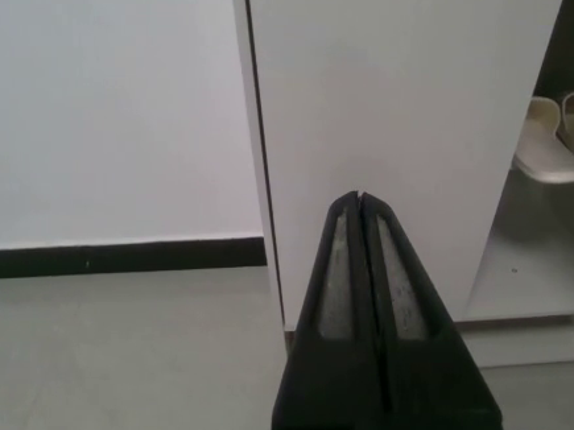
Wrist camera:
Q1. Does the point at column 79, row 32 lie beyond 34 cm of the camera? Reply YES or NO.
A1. YES

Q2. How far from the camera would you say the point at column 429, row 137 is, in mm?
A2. 375 mm

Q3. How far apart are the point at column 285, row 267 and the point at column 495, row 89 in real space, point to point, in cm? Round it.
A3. 26 cm

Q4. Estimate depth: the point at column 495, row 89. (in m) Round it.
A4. 0.35 m

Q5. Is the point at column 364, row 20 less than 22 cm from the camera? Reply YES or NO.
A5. NO

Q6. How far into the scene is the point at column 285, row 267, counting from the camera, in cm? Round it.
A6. 47 cm

